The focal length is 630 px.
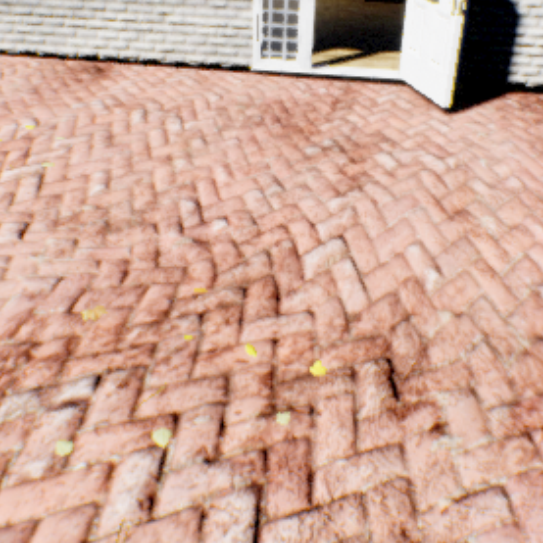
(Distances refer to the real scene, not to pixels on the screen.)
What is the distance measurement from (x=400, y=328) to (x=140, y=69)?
5376 millimetres

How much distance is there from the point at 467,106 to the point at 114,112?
3831 mm

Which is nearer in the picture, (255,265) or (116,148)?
(255,265)

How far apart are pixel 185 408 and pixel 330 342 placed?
83 centimetres

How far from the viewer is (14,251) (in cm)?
390

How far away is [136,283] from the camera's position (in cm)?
369

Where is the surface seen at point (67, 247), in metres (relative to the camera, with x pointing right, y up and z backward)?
(-1.24, 0.18, -3.97)

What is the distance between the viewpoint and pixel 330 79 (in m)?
7.45

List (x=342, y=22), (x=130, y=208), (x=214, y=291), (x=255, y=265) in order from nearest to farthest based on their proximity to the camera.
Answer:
(x=214, y=291)
(x=255, y=265)
(x=130, y=208)
(x=342, y=22)

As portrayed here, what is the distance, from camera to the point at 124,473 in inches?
104

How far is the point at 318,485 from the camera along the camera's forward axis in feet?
8.59

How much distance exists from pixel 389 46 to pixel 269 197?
4970 mm

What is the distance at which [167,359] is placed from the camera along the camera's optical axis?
10.4 ft

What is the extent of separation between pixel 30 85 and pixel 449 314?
530cm

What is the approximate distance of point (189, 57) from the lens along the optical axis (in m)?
7.42

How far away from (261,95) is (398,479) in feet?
16.4

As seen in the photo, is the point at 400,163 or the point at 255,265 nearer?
the point at 255,265

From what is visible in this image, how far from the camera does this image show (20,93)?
21.2 feet

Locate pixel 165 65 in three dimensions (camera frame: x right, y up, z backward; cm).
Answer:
(-135, 265, -770)

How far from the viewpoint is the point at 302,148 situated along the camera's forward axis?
18.1 feet

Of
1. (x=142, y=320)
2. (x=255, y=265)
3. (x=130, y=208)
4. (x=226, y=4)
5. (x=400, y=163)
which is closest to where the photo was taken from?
(x=142, y=320)

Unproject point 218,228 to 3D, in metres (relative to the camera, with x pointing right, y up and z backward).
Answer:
(-0.35, 0.32, -4.27)

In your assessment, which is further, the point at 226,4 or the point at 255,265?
the point at 226,4
